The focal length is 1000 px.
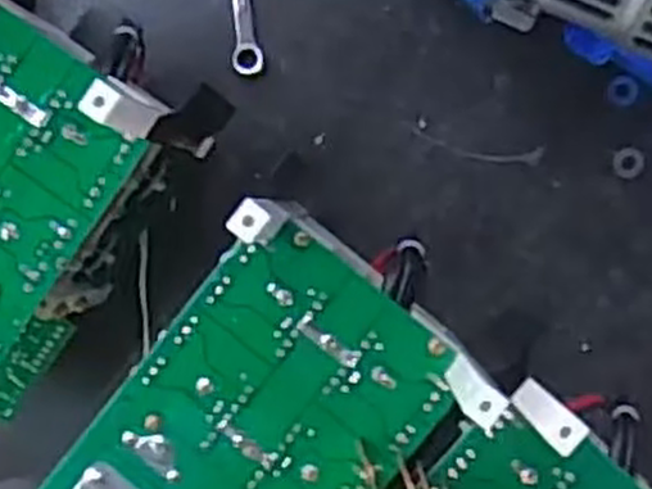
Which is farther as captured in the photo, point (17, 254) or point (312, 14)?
point (312, 14)

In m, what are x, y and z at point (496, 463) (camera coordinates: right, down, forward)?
(0.070, 0.090, 0.418)

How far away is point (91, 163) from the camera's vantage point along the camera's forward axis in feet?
1.383

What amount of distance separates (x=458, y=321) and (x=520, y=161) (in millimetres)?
94

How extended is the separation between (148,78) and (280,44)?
7.6 cm

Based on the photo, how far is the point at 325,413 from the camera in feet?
1.380

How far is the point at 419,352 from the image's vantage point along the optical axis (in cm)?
41.9

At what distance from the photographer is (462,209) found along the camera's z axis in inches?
21.40

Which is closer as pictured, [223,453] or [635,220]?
[223,453]

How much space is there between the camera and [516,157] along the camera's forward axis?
0.546 meters

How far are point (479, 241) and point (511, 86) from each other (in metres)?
0.087

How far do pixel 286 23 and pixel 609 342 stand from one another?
0.808ft

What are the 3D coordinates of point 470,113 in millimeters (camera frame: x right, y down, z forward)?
(79, -72, 546)

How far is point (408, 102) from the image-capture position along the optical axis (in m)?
0.547

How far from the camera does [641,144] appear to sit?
21.38 inches

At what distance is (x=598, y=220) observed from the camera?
1.791 ft

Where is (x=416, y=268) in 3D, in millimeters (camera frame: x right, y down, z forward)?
(42, 11, 467)

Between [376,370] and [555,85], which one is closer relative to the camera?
[376,370]

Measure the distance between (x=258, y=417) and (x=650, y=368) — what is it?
234 mm

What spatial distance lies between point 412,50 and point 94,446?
270 mm

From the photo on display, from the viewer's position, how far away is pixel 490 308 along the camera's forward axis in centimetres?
54.3
